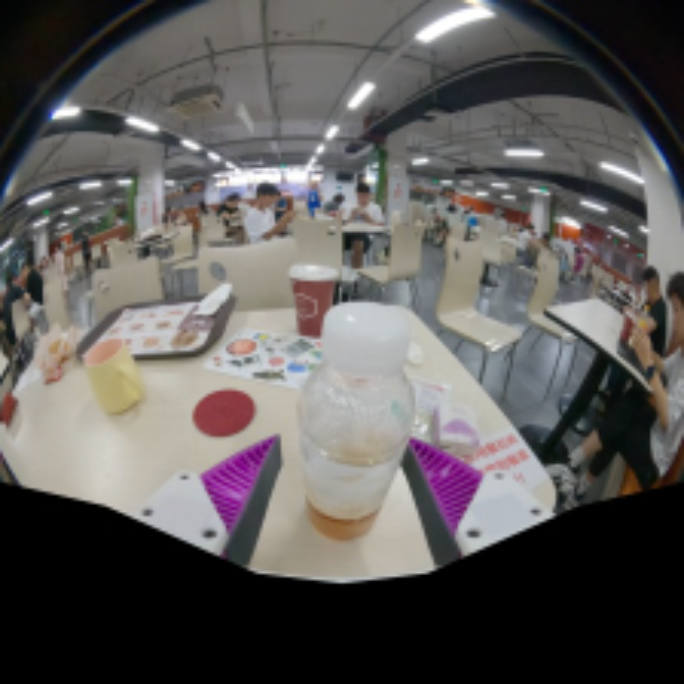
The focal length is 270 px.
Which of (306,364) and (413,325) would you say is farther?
(413,325)

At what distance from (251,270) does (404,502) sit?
81.0 centimetres

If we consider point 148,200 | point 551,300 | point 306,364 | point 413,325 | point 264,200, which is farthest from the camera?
point 148,200

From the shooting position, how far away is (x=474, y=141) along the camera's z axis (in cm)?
447.3

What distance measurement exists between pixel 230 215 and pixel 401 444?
15.917 feet

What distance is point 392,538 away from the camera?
19.4cm

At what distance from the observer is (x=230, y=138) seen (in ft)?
16.986

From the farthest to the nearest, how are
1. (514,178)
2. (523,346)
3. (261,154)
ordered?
1. (261,154)
2. (514,178)
3. (523,346)

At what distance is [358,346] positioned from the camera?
0.109 m

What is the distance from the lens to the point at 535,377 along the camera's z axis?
1710mm

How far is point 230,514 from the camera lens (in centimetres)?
7.8

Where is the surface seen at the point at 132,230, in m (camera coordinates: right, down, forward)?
(-5.408, -2.852, 4.749)

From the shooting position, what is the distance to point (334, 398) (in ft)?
0.401

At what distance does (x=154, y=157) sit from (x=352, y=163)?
233.11 inches

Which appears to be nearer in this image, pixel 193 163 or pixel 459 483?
pixel 459 483

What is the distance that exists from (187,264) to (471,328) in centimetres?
279.2

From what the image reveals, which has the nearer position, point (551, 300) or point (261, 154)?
point (551, 300)

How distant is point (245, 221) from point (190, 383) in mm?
2463

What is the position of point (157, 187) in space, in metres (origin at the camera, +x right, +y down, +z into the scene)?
(-4.807, -3.979, 4.705)

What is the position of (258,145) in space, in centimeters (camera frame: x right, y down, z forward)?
(-244.0, -566.8, 584.7)

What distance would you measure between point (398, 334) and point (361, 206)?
328.7cm

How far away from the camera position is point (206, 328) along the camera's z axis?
0.524 meters

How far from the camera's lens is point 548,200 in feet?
15.842
